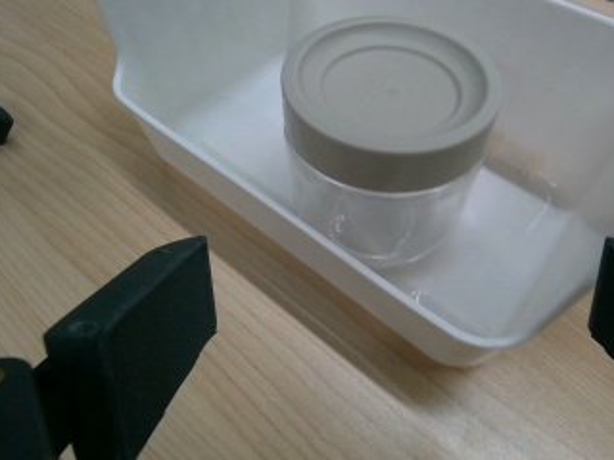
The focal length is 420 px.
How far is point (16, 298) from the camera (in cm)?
19.1
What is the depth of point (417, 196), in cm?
14.8
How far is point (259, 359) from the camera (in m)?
0.18
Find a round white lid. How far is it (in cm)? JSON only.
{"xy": [390, 89], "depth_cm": 15.4}
